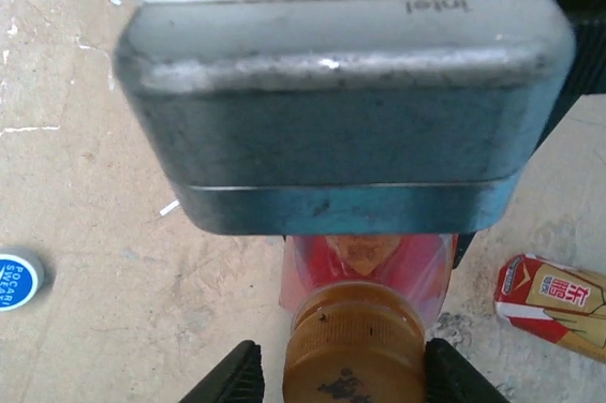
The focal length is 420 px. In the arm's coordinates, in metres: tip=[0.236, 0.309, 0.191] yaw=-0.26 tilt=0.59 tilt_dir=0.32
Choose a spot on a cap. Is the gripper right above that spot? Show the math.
Cap: pixel (354, 372)
Where the gripper would land: (341, 360)
Error right in the image ≈ -0.004 m
Error up in the image ≈ 0.004 m
Image right, in the arm's axes = (cos(yaw), sin(yaw)) = (cos(-0.26), sin(-0.26)) = (0.966, -0.257)
Image up, in the arm's axes = (-sin(yaw), cos(yaw)) = (0.257, 0.966)
Move = error right × image right + error up × image up = -0.004 × (0.966, -0.257) + 0.004 × (0.257, 0.966) = (-0.003, 0.005) m
Goal = tip + move = (0.236, 0.309) + (-0.003, 0.005) = (0.233, 0.314) m
Length of the move = √((-0.003)² + 0.005²) = 0.006 m
Lined up (within 0.02 m)? 0.006 < 0.02, so yes
